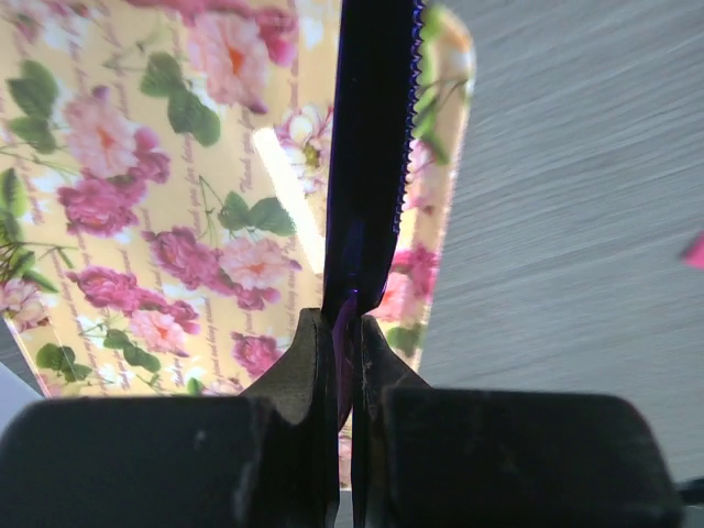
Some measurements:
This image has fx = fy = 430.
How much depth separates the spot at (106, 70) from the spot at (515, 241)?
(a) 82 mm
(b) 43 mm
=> b
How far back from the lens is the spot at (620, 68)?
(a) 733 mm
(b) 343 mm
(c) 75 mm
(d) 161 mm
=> d
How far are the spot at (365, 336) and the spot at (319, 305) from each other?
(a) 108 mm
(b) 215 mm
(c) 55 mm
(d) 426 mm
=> a
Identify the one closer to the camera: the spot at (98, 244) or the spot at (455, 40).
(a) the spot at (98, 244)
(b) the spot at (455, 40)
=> b
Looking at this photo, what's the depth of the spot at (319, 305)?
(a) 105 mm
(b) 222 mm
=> b
